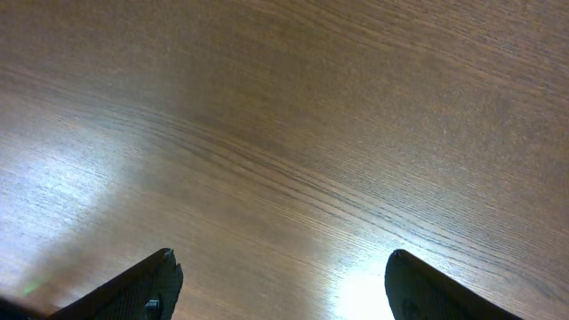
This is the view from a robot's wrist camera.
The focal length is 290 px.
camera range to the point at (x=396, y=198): 12 inches
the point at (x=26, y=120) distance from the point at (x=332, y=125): 14 inches
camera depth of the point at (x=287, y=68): 11 inches
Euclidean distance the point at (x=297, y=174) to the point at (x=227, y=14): 7 inches
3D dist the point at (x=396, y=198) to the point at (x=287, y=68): 7 inches
